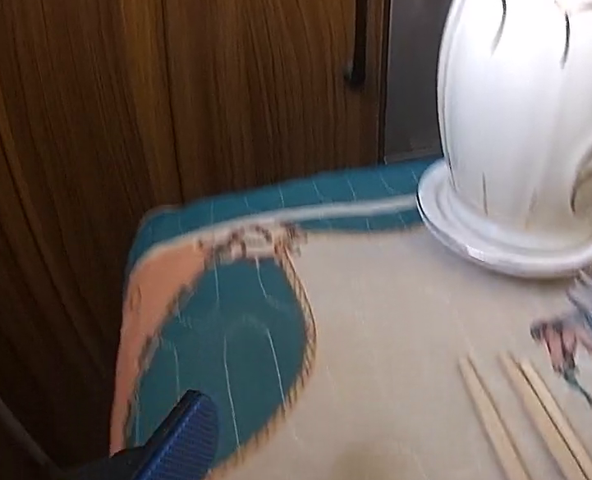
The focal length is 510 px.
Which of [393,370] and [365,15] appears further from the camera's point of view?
[365,15]

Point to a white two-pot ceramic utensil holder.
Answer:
[553,113]

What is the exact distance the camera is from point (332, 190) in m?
0.279

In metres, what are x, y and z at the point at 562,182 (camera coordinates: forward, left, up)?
(0.170, -0.099, 0.023)

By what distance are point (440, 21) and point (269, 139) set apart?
188 mm

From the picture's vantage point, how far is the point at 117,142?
395 millimetres

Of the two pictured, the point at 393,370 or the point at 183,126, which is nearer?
the point at 393,370

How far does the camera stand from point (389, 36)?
413 mm

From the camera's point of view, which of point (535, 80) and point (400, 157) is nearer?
point (535, 80)

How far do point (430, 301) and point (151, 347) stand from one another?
0.121 m

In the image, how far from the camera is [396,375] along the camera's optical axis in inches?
7.19

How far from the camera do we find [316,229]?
0.252 meters

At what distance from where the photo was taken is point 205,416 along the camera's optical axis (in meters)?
0.108

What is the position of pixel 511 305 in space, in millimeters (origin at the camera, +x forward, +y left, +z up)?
(205, -93, -29)

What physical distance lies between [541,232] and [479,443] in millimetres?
94

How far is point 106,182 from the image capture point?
0.411m

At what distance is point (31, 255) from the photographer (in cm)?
42.0

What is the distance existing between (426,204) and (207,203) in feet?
0.404
